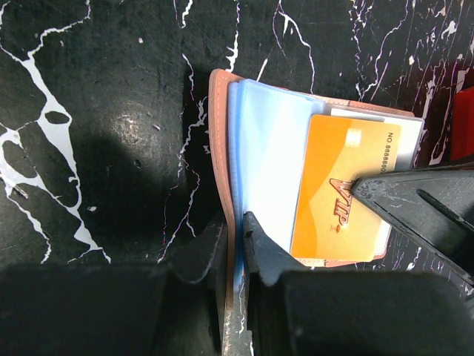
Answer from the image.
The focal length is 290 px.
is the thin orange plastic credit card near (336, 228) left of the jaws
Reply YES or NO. NO.
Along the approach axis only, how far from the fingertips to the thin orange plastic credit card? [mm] 8 mm.
